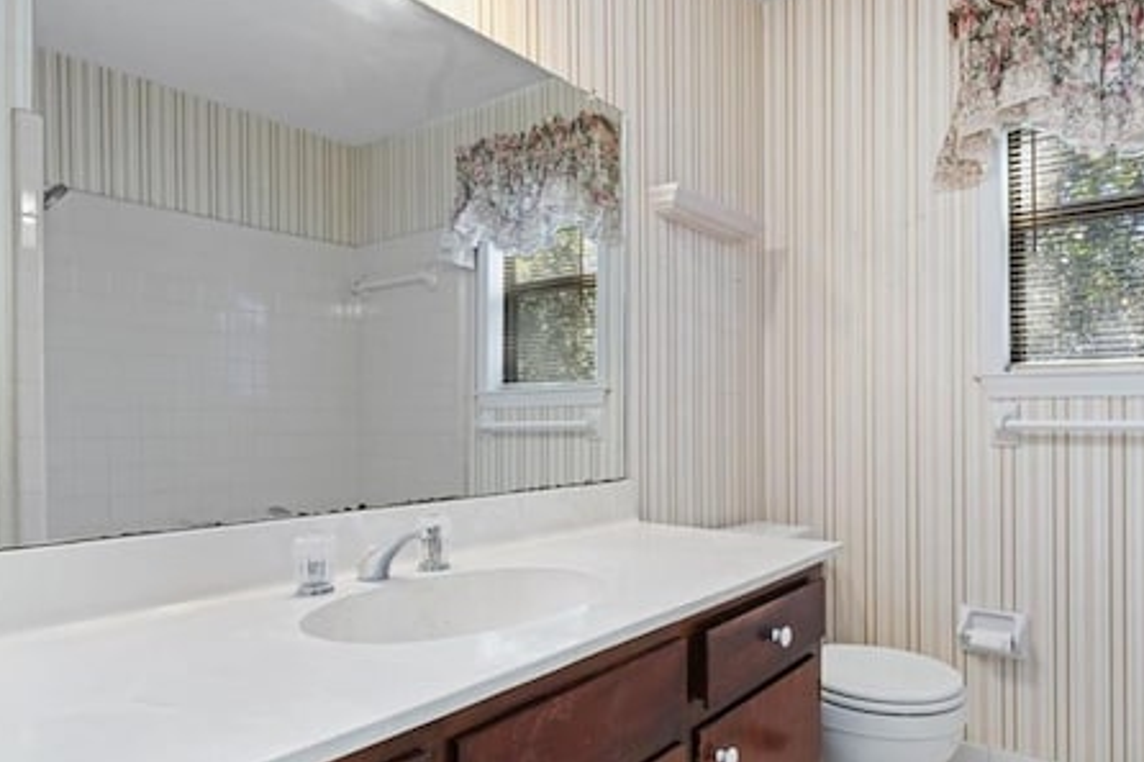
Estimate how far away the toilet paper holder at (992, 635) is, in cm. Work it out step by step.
Endpoints: (957, 632), (1028, 632)
Physical size: about 20.2 cm
Size in the image = 1028 - 957 = 71 px
Focal length: about 800 px
Depth = focal length * physical size / size in the image = 800 * 20.2 / 71 = 227.6 cm
